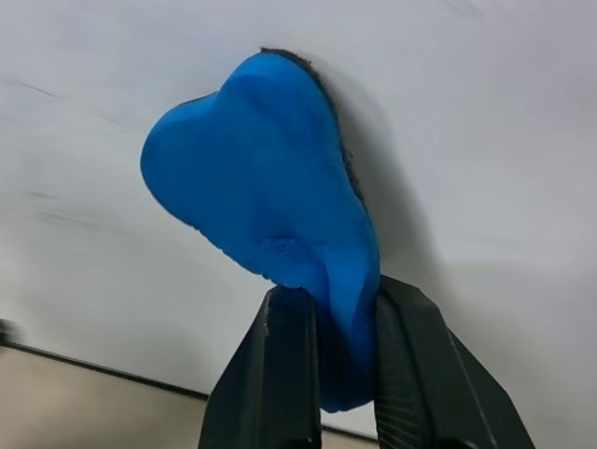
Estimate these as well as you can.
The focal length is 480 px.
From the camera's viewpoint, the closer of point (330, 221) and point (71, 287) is point (330, 221).
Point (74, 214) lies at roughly 5 inches from the camera.
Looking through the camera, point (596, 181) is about 3 inches away.
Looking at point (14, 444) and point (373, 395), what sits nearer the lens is point (373, 395).
